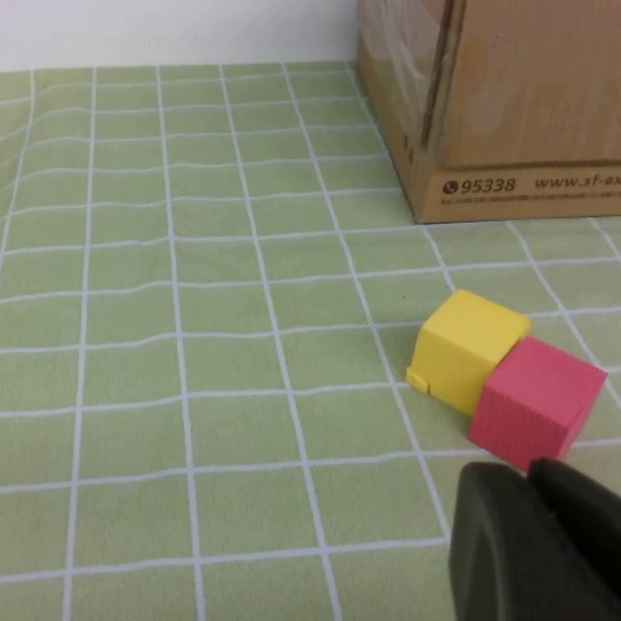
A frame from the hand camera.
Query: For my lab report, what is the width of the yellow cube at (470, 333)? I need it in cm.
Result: Probably around 3.5 centimeters.
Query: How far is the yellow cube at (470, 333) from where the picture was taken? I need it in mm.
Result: Approximately 338 millimeters.
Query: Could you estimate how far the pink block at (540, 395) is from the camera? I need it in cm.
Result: The pink block at (540, 395) sits about 31.1 centimeters away.
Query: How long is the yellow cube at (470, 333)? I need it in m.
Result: It's 0.049 meters long.
